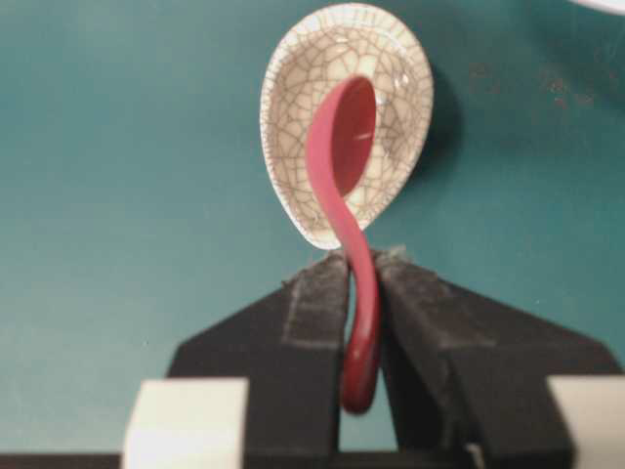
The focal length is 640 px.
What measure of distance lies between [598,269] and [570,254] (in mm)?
12

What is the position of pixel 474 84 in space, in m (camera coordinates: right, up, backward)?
(0.066, 0.063, -0.252)

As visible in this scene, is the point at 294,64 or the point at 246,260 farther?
the point at 246,260

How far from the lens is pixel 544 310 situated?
253 millimetres

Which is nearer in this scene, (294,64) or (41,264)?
(294,64)

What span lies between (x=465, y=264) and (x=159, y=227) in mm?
127

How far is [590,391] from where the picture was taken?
7.7cm

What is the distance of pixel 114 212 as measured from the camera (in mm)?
269

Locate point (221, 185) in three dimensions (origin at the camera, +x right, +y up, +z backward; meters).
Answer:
(-0.036, 0.024, -0.264)

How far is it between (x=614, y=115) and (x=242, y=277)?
6.35 inches

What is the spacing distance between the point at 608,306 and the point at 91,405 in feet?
0.715

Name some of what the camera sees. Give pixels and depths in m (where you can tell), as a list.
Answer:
- scoop (344,137)
- handle (363,323)
- dish (294,98): 0.244 m

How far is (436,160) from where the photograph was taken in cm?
25.5

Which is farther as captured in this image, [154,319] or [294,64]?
[154,319]

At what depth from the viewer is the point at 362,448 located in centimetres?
26.2

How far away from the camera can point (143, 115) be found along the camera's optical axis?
26.7 centimetres

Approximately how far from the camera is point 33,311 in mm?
274

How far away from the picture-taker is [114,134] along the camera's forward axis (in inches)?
10.57
